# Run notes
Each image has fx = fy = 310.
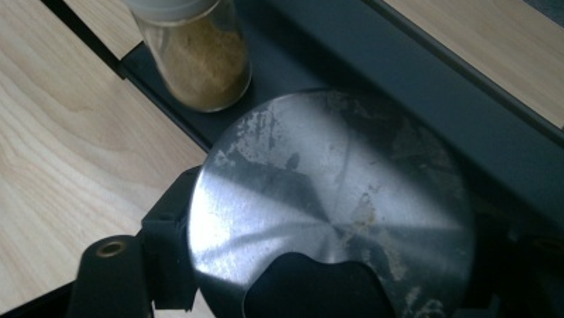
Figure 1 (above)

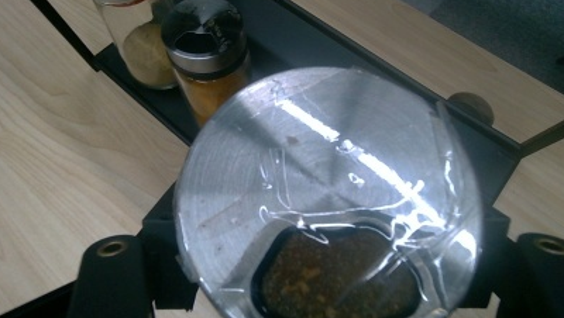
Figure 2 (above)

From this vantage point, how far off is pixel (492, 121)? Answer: Close to 347 mm.
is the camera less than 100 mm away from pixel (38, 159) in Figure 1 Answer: No
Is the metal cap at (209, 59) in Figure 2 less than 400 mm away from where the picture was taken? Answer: Yes
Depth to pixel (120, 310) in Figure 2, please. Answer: That's 52 mm.
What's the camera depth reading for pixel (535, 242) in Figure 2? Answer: 70 mm.
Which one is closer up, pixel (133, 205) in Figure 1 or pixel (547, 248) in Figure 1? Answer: The nearer one is pixel (547, 248) in Figure 1.
